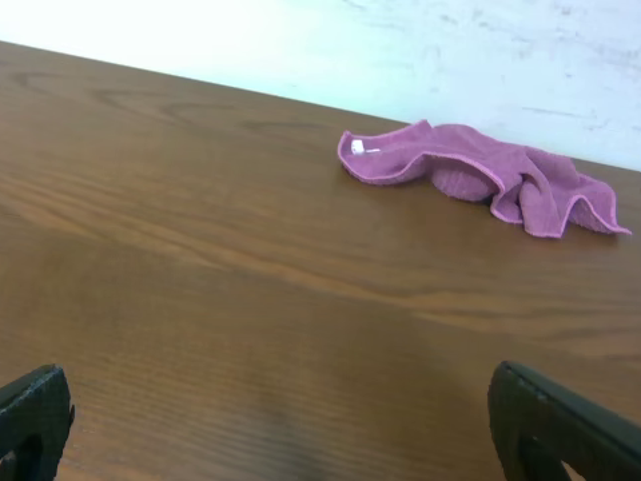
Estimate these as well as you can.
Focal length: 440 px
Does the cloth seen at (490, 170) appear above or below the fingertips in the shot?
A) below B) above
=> B) above
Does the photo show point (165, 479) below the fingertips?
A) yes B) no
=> A) yes
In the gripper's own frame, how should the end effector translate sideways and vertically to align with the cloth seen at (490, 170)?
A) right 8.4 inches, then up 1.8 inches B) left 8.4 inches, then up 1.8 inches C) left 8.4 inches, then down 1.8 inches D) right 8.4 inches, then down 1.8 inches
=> D) right 8.4 inches, then down 1.8 inches
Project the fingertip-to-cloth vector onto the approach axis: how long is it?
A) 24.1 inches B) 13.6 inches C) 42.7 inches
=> B) 13.6 inches
